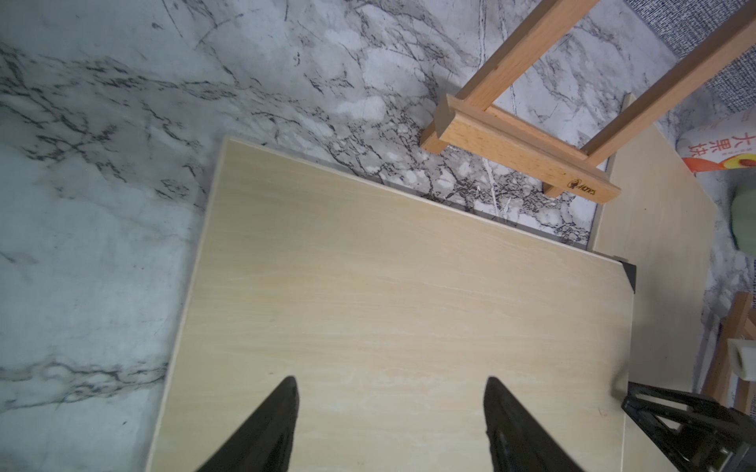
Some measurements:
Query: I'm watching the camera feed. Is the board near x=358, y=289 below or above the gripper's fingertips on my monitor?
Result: above
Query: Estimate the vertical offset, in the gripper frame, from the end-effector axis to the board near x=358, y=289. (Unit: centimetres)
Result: 3.2 cm down
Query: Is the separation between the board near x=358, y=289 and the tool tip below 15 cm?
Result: yes
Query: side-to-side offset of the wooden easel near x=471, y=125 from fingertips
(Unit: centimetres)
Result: 5.6 cm to the right
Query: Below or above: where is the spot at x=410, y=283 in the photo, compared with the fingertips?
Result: above
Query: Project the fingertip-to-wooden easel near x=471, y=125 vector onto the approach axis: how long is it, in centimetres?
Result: 12.5 cm
